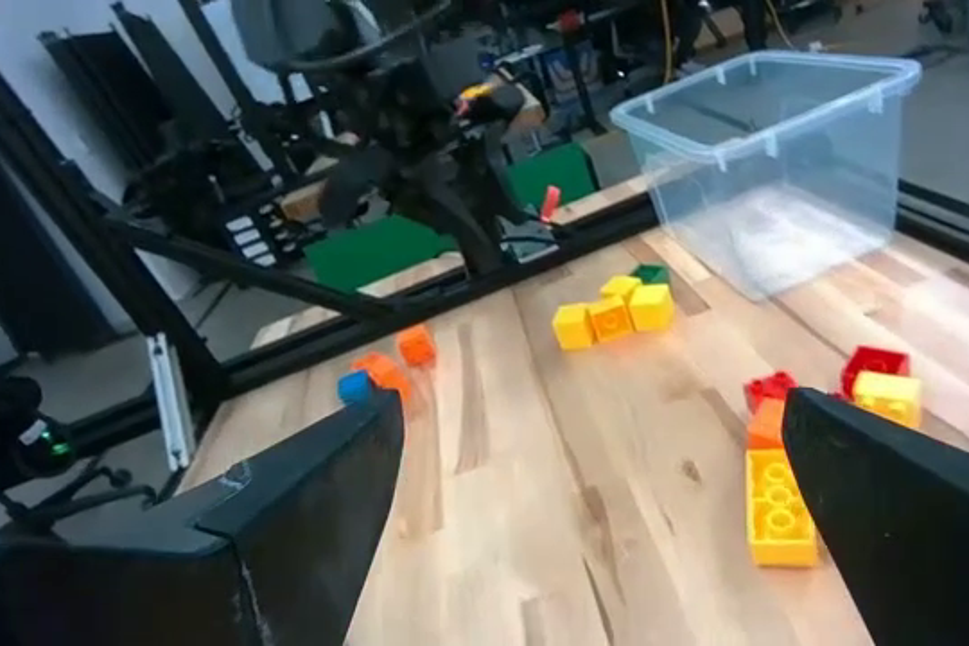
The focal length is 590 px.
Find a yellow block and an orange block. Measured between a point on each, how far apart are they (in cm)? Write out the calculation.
Yellow block: at (779, 523), depth ≈ 31.0 cm
Orange block: at (763, 429), depth ≈ 34.7 cm
Difference across the image ≈ 4.3 cm
Depth difference = 34.7 − 31.0 = 3.7 cm
Straight-line distance = √(difference across the image² + depth difference²) = √(4.3² + 3.7²) = 5.7 cm
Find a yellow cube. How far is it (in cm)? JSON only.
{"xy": [887, 393], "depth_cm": 33.8}
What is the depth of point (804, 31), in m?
4.835
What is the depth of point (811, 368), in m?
0.420
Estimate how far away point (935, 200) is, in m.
2.169
